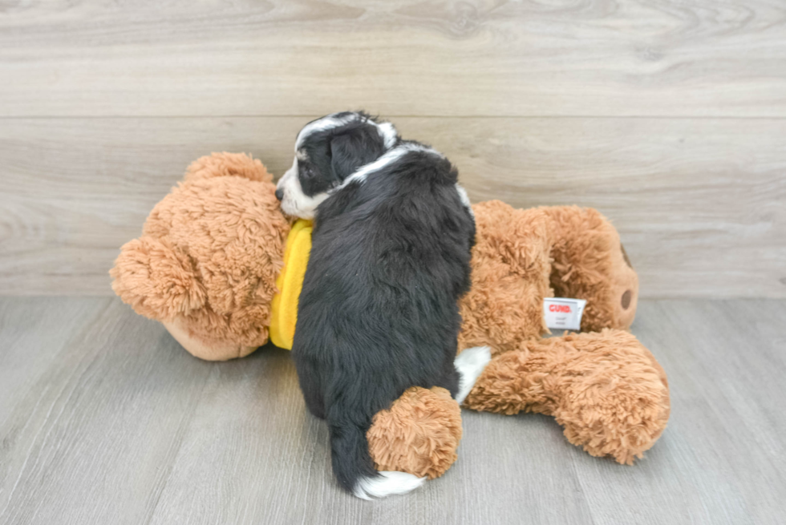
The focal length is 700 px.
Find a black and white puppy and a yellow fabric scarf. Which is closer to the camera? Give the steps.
Black and white puppy: at (375, 282), depth: about 49.7 cm
Yellow fabric scarf: at (289, 284), depth: about 59.2 cm
Comparison: 49.7 < 59.2
Closer: black and white puppy
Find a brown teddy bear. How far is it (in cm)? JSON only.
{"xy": [515, 265], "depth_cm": 59.7}
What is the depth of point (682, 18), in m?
0.610
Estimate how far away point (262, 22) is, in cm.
61.2
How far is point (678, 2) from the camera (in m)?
0.604
